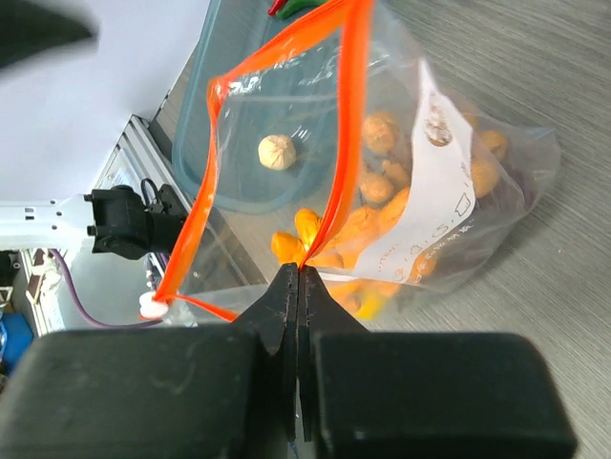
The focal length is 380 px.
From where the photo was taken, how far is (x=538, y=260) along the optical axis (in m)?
0.312

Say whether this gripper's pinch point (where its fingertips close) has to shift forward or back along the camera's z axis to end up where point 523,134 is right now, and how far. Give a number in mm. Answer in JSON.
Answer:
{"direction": "forward", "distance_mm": 174}

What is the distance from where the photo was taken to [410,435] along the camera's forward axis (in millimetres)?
30

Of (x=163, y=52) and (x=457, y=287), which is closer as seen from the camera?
(x=457, y=287)

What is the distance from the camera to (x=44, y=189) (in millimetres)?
748

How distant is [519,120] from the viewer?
333 millimetres

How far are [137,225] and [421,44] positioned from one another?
0.414 meters

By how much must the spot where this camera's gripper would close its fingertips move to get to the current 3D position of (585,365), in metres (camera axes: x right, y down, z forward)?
(0.219, 0.088, 0.137)

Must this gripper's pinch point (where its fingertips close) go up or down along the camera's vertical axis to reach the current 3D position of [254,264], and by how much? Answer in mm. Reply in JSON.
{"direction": "down", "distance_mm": 30}

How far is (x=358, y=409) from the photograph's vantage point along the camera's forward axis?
3.1 centimetres

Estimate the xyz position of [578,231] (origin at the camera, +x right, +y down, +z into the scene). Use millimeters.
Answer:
(219, 2, 299)

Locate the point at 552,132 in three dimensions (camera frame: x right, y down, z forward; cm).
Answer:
(21.0, -8.3, 31.7)

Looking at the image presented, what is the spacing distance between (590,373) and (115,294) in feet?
2.370

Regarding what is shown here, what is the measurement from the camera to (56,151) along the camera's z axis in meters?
0.711

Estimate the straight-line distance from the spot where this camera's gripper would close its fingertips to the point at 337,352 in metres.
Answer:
0.114

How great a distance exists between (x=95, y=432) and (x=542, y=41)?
1.372 feet

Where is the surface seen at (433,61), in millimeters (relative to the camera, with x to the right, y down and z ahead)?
(133, -175, 388)

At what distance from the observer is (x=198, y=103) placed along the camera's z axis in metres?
0.484

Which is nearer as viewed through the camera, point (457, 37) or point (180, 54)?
point (457, 37)

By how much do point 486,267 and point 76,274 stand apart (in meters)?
0.826

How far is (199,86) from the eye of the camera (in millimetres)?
479

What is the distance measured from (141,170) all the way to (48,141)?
0.587ft

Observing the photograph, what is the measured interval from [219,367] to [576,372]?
351mm

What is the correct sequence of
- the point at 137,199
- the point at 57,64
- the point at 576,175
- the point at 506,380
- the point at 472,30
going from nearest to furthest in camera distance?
the point at 506,380 → the point at 576,175 → the point at 472,30 → the point at 137,199 → the point at 57,64

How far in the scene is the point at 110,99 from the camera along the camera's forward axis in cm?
70.2

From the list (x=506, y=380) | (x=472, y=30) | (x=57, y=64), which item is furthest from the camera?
(x=57, y=64)

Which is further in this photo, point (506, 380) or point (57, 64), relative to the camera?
point (57, 64)
